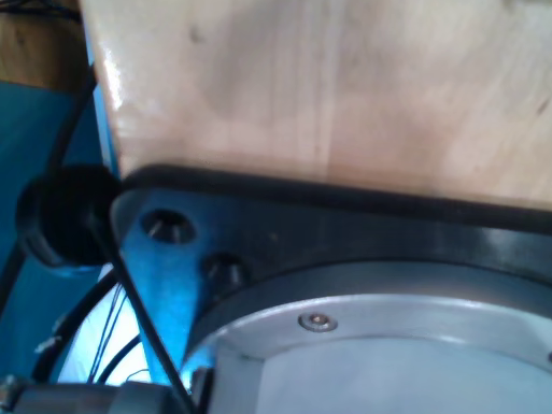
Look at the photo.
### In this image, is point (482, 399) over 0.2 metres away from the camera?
No

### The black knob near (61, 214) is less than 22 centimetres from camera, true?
Yes

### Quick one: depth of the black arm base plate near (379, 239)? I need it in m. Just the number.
0.134

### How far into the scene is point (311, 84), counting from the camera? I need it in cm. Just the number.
11.4

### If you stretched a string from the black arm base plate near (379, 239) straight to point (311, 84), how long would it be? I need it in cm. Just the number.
3.7

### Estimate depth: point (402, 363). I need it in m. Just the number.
0.133

